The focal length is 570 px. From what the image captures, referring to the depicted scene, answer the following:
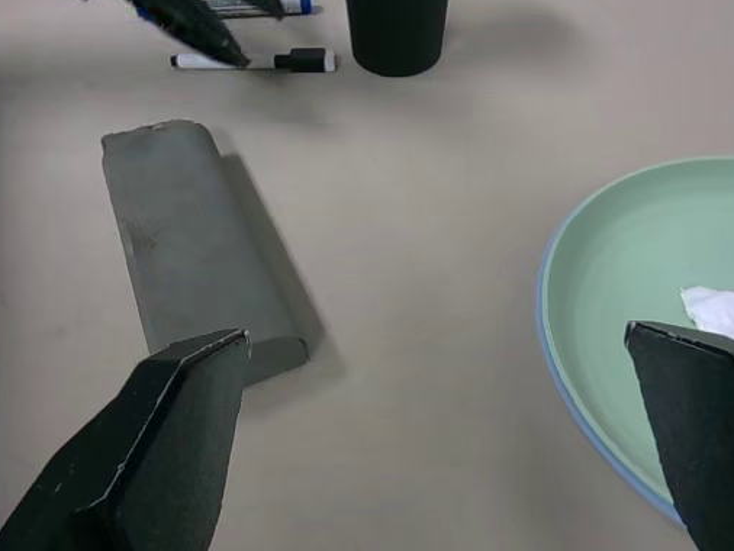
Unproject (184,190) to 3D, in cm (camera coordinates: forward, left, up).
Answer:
(30.4, 9.6, 4.5)

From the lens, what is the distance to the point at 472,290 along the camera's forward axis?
27.8 cm

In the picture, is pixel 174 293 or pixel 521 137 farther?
pixel 521 137

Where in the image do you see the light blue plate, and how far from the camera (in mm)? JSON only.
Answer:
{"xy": [557, 361], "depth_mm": 221}

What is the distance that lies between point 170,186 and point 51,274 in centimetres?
7.9

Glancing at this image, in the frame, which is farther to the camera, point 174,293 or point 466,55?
point 466,55

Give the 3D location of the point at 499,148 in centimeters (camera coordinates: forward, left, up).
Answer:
(33.5, -7.7, 7.4)

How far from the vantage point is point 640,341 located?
0.098 meters

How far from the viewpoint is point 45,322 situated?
28.6 centimetres

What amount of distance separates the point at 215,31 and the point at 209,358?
0.961 ft

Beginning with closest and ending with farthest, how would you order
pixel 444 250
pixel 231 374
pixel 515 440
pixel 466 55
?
pixel 231 374
pixel 515 440
pixel 444 250
pixel 466 55

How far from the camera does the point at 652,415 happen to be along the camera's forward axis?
94 mm

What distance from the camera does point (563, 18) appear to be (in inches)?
16.03

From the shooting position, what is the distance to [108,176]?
0.311 meters

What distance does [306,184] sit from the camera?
1.083 feet

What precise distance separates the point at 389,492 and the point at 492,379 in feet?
0.216

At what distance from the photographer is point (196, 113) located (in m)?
0.374

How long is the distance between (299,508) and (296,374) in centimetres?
5.9
